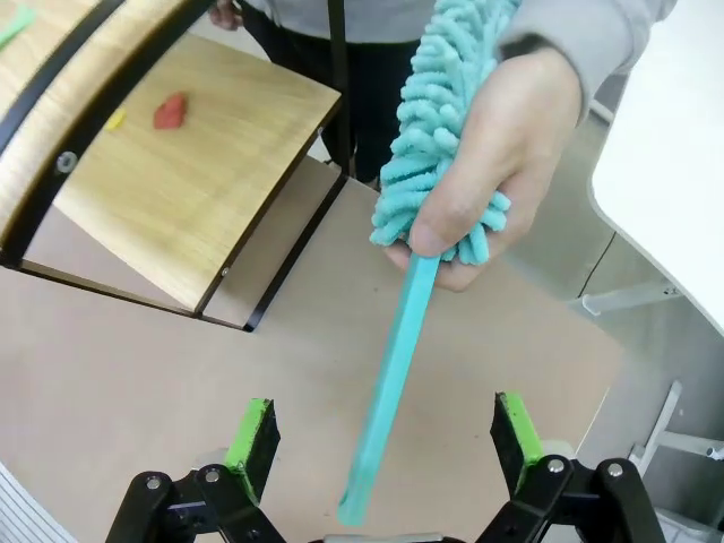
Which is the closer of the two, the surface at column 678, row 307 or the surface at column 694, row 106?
surface at column 694, row 106
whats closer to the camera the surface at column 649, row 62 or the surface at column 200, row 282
surface at column 200, row 282
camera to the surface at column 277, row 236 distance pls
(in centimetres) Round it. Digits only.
44
